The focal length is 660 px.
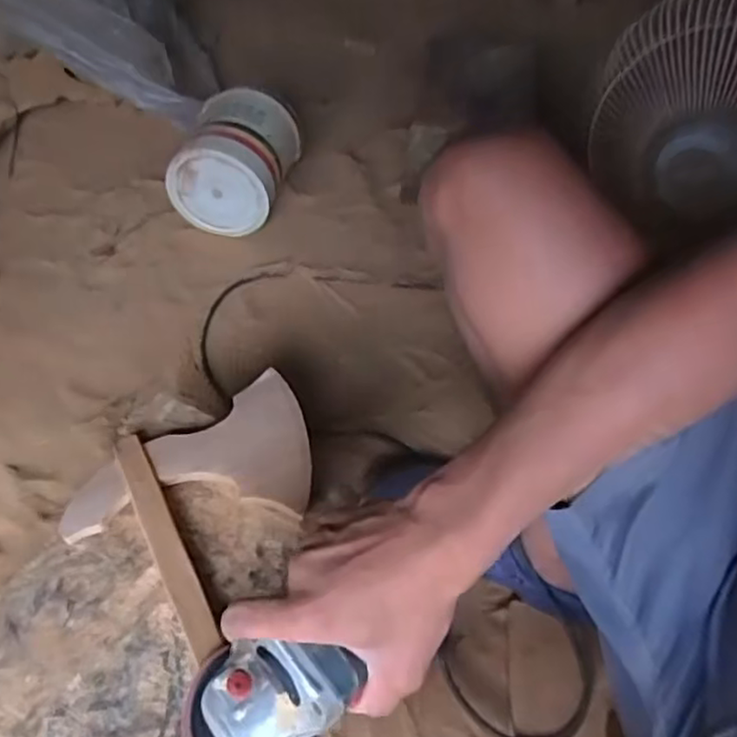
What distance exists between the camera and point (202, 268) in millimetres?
1030

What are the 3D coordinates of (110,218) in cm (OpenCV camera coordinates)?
(-44.4, -25.9, 106.3)

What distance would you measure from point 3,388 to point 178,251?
35.9cm

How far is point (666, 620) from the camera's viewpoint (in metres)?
0.455

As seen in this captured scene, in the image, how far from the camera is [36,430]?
2.596 ft

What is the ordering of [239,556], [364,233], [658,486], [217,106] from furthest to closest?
1. [364,233]
2. [217,106]
3. [239,556]
4. [658,486]

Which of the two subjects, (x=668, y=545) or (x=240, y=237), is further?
(x=240, y=237)

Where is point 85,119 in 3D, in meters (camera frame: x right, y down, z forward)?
(-0.567, -0.501, 1.216)

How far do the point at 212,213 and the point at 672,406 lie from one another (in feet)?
2.779

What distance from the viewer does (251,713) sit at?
1.314 feet

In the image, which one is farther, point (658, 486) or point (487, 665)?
point (487, 665)

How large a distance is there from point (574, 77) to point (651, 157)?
1.529 feet

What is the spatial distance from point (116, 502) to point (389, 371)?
480 millimetres

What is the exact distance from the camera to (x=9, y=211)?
1049 mm

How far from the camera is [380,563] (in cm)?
39.8

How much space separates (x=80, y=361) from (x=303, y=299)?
34.8cm

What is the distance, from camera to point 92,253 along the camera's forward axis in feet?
3.386

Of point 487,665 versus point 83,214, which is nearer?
point 487,665

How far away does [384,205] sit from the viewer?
1.195m

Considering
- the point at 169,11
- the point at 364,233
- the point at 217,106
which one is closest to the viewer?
the point at 217,106

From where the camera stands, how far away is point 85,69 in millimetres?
1109

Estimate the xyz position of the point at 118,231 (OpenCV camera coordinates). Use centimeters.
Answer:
(-42.1, -23.1, 104.2)

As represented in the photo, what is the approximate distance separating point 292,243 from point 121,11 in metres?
0.553
